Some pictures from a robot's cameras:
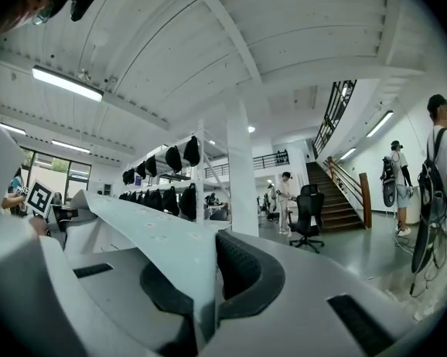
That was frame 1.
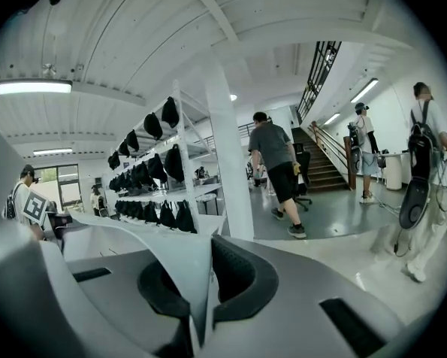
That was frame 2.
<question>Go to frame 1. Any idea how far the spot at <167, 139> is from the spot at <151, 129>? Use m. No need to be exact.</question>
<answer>approx. 0.5 metres</answer>
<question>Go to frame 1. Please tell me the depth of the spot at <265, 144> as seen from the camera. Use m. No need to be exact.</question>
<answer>approx. 6.2 metres</answer>
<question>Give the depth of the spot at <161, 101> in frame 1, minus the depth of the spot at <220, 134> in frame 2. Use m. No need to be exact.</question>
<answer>0.4 metres</answer>
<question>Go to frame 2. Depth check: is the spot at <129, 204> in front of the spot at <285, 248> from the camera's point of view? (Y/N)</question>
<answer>N</answer>
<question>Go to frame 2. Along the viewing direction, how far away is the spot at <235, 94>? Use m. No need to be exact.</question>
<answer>approx. 4.7 metres</answer>
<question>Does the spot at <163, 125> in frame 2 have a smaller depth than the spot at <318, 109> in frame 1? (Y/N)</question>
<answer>Y</answer>
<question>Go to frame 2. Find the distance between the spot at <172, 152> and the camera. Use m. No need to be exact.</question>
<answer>approx. 0.7 metres</answer>
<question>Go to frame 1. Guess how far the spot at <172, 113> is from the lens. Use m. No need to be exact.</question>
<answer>approx. 1.9 metres</answer>
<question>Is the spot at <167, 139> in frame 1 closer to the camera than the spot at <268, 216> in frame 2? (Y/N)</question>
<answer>N</answer>
